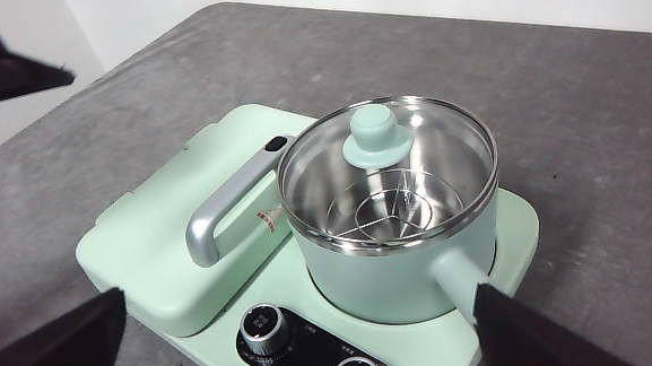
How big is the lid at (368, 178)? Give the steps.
Actual span ≈ 15.2 cm
Edge pixels: (281, 198), (495, 151)
Span in pixels = sqrt((495 - 281)^2 + (198 - 151)^2) = 219 px
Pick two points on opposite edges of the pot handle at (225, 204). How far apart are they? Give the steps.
Actual span ≈ 11.0 cm
Edge pixels: (192, 257), (261, 148)
Span in pixels = sqrt((261 - 192)^2 + (257 - 148)^2) = 129 px
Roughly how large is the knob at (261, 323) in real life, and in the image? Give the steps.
Actual span ≈ 3.8 cm
Edge pixels: (253, 306), (276, 353)
Span in pixels = sqrt((276 - 253)^2 + (353 - 306)^2) = 52 px
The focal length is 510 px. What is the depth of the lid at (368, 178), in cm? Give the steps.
Depth = focal length * actual span / span in pixels = 510 * 15.2 / 219 = 35.4 cm
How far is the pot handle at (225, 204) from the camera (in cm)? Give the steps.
Depth = focal length * actual span / span in pixels = 510 * 11.0 / 129 = 43.5 cm
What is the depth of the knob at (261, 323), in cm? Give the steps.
Depth = focal length * actual span / span in pixels = 510 * 3.8 / 52 = 37.3 cm
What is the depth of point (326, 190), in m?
0.40
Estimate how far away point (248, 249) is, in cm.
42.5
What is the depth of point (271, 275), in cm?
43.3
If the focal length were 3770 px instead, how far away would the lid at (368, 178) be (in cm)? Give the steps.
Depth = focal length * actual span / span in pixels = 3770 * 15.2 / 219 = 261.7 cm
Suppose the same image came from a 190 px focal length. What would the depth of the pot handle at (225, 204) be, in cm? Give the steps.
Depth = focal length * actual span / span in pixels = 190 * 11.0 / 129 = 16.2 cm
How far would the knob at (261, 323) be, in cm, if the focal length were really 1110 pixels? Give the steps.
Depth = focal length * actual span / span in pixels = 1110 * 3.8 / 52 = 81.1 cm
